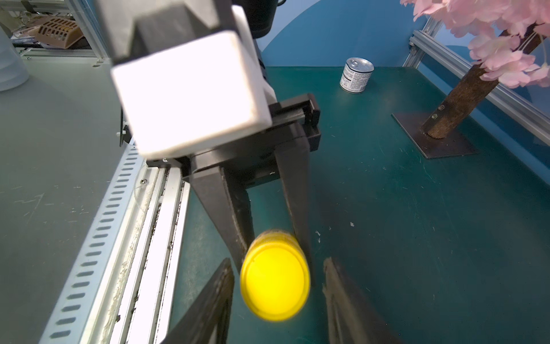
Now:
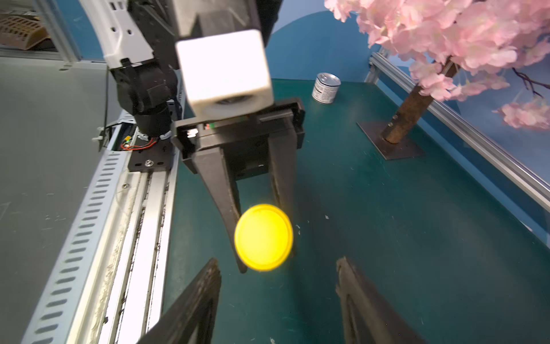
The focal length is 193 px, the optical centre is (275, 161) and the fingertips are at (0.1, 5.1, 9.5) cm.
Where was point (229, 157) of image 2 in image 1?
[233, 172]
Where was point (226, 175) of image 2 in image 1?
[228, 198]
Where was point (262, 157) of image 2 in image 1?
[273, 165]
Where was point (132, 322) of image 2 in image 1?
[142, 323]
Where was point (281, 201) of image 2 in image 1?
[294, 223]
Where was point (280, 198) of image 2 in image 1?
[292, 219]
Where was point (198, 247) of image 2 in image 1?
[211, 247]
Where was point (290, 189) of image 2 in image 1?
[302, 212]
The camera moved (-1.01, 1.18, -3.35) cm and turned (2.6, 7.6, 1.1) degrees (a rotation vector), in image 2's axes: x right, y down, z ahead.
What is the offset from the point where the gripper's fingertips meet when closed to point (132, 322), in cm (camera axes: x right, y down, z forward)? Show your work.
In image 1: (142, 323)
Lens distortion: small
Corrected for the turn = (142, 323) rotated by (-2.6, -7.6, -1.1) degrees = (97, 362)
Parallax in y = 362 - 322 = 40 px
Pixels from centre = 362 - 161 = 201 px
Depth = (focal length · move down - pixels from centre · move ahead) / parallax = (193 · 1.18 - 201 · (-3.35)) / 40 = (227.74 - (-673.35)) / 40 = 901.09 / 40 = 22.5 cm
Right of the camera ≈ -16.7 cm
Down from the camera ≈ 17.5 cm
Offset = (right, down, depth) - fingertips = (-16.7, 17.5, 22.5) - (0.1, 5.1, 9.5) = (-16.8, 12.4, 13.0) cm
Between the fingers? no
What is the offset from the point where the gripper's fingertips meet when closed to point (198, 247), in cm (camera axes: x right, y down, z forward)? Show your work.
In image 1: (211, 247)
Lens distortion: small
Corrected for the turn = (211, 247) rotated by (-2.6, -7.6, -1.1) degrees = (181, 264)
Parallax in x = 181 - 198 = -17 px
Pixels from centre = 181 - 275 = -94 px
Depth = (focal length · move right - pixels from centre · move ahead) / parallax = (193 · (-1.01) - (-94) · (-3.35)) / (-17) = (-194.93 - 314.9) / (-17) = -509.83 / (-17) = 30.0 cm
Right of the camera ≈ -12.0 cm
Down from the camera ≈ 12.5 cm
Offset = (right, down, depth) - fingertips = (-12.0, 12.5, 30.0) - (0.1, 5.1, 9.5) = (-12.1, 7.4, 20.5) cm
Between the fingers? no
